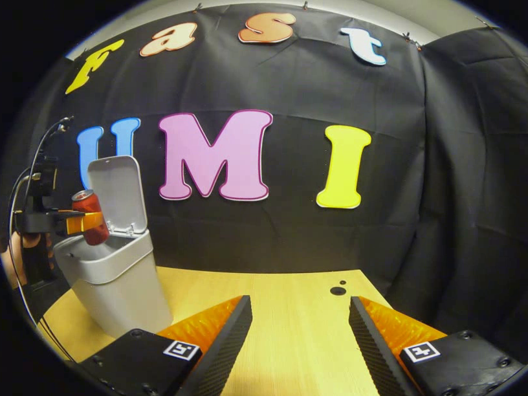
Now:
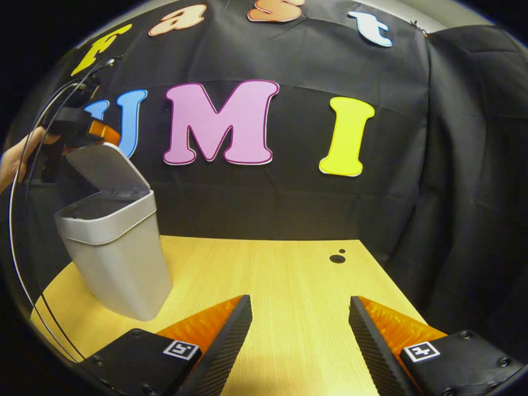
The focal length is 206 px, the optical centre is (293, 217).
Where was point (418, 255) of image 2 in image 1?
[421, 281]
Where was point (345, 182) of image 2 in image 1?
[344, 214]
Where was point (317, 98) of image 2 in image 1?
[312, 127]
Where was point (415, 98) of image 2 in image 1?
[412, 120]
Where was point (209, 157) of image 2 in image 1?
[204, 193]
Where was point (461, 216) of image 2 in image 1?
[462, 240]
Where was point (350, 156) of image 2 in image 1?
[347, 187]
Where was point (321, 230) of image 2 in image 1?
[321, 262]
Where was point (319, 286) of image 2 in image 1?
[320, 317]
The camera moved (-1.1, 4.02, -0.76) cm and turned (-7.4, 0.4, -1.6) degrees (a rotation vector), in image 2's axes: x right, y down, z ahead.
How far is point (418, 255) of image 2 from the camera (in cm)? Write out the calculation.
Match in image 1: (421, 281)
Lens distortion: too large to triangulate
Estimated depth ~ 73.6 cm
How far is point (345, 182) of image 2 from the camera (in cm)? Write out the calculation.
Match in image 1: (344, 214)
Lens distortion: too large to triangulate
Estimated depth ~ 67.3 cm
